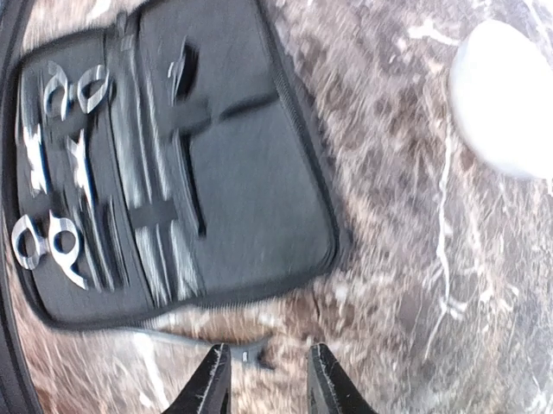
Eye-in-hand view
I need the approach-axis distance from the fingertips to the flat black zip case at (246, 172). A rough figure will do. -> The gripper's remaining advance to be level with the flat black zip case at (246, 172) is 4 inches.
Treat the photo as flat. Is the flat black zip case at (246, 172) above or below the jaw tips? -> In the photo, the flat black zip case at (246, 172) is above the jaw tips.
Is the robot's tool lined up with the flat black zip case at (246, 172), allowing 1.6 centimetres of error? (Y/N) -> N.
